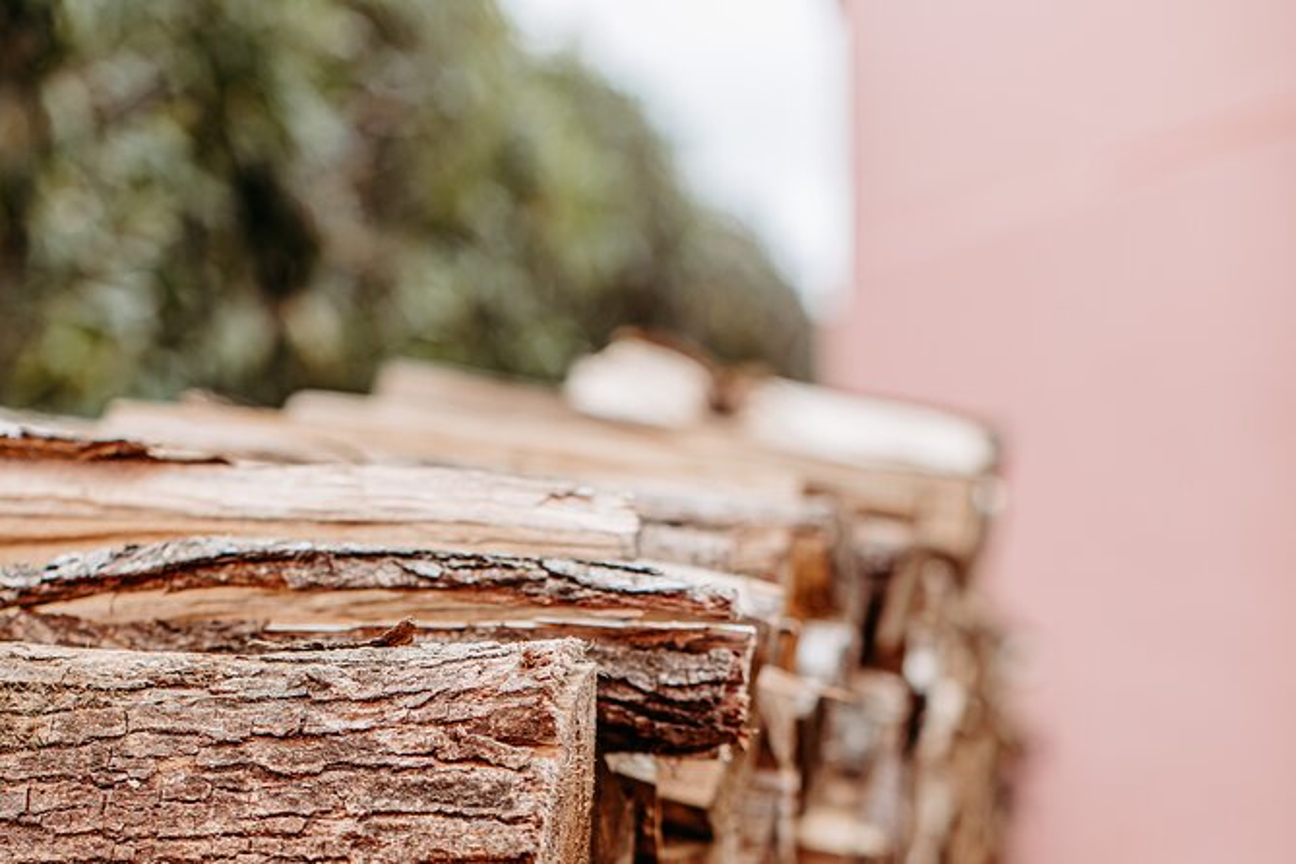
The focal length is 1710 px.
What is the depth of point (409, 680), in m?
0.506
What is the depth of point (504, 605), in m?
0.553
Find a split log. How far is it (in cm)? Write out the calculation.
Location: (444, 438)
Edge pixels: (119, 403), (833, 537)
Span in pixels = √((833 − 119)² + (537 − 403)²) = 726 px
True span ≈ 32.0 cm
Distance from the camera = focal length × true span / span in pixels = 1710 × 32.0 / 726 = 75.4 cm
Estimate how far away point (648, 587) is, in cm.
54.9
